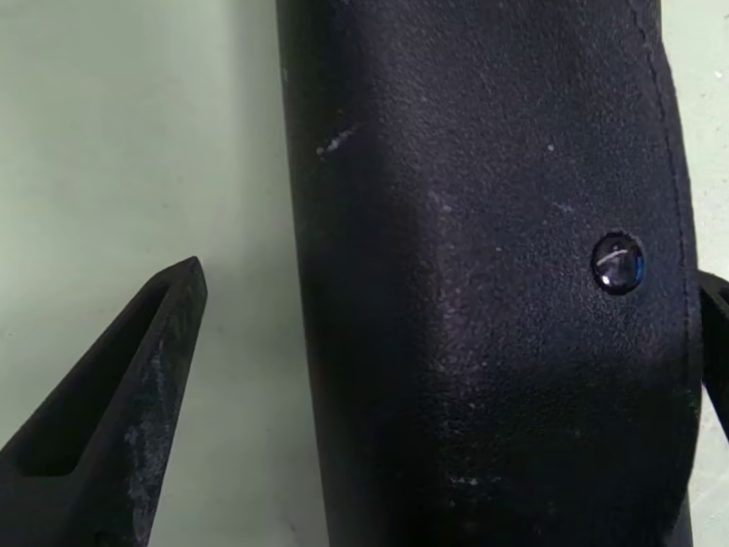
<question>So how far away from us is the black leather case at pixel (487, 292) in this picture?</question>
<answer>About 90mm.</answer>
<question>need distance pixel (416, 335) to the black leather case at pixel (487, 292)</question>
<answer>About 12mm.</answer>
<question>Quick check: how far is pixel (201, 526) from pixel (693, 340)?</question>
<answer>About 105mm.</answer>
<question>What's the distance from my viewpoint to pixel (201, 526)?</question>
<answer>About 134mm.</answer>
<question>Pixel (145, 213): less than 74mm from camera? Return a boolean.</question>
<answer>False</answer>
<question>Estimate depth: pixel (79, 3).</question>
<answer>About 132mm.</answer>
